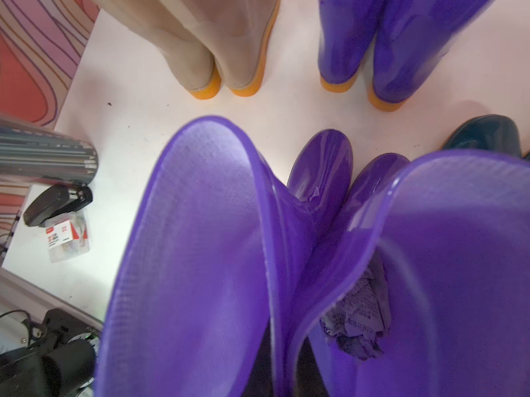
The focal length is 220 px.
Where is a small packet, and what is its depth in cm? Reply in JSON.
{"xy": [65, 228], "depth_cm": 36.9}
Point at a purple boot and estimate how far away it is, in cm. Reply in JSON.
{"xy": [421, 23], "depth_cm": 20.5}
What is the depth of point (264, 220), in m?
0.072
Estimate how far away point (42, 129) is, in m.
0.341
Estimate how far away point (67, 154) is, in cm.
35.7
